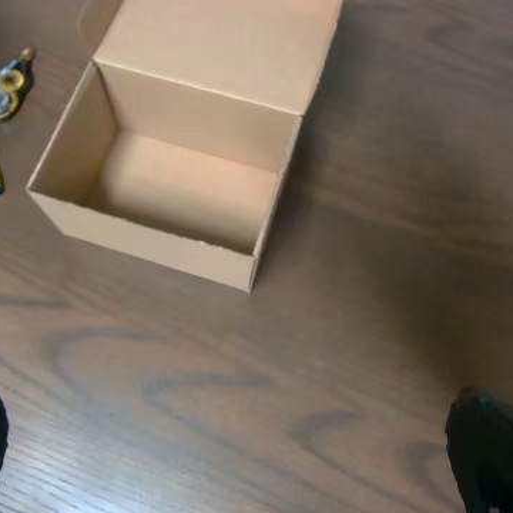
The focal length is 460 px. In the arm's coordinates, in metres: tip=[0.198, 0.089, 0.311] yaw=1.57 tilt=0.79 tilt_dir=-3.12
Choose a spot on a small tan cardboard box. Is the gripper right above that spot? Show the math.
Small tan cardboard box: at (156, 184)
Spot straight below the gripper: (225, 429)
Gap right in the picture ≈ -0.072 m
Gap up in the picture ≈ 0.233 m
Picture right, in the arm's axes = (cos(yaw), sin(yaw)) = (cos(1.57), sin(1.57)) = (0.001, 1.000)
Picture up, in the arm's axes = (-sin(yaw), cos(yaw)) = (-1.000, 0.001)
Move = gap right · picture right + gap up · picture up = -0.072 · (0.001, 1.000) + 0.233 · (-1.000, 0.001) = (-0.233, -0.072) m
Target = tip + move = (0.198, 0.089) + (-0.233, -0.072) = (-0.035, 0.017) m
Distance to move = √((-0.233)² + (-0.072)²) = 0.244 m
Lined up (within 0.02 m)? 0.244 ≥ 0.02, so no
